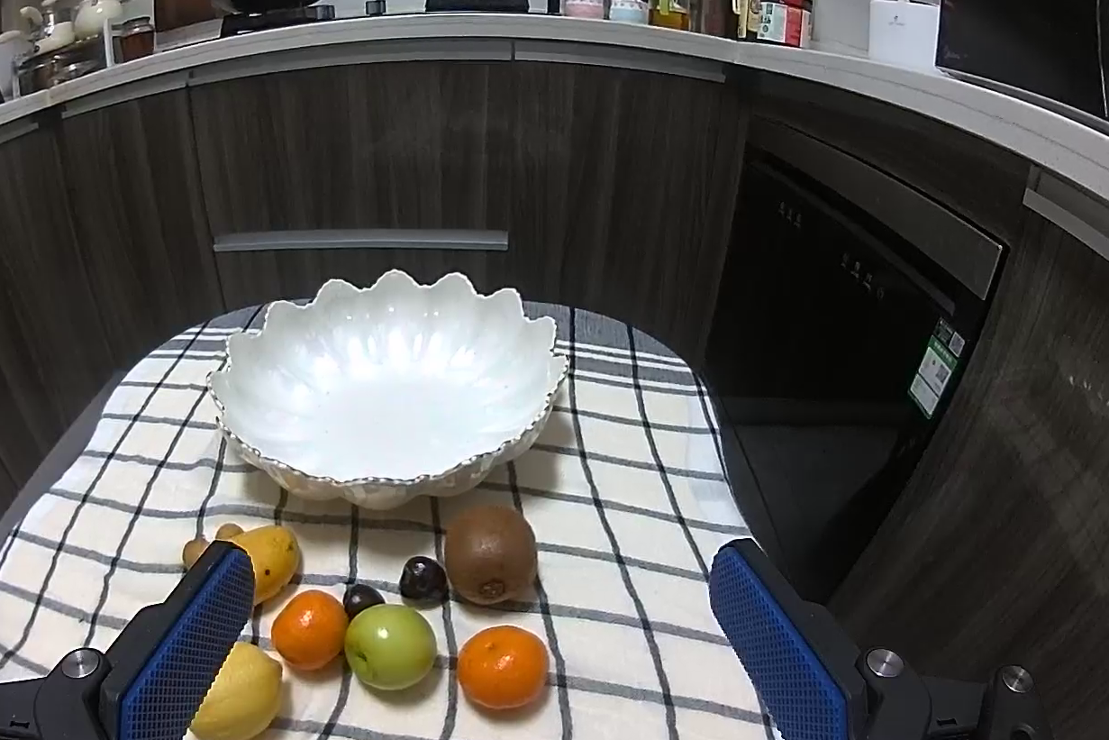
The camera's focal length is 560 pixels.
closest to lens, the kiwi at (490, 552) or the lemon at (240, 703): the lemon
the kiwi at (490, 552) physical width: 0.053 metres
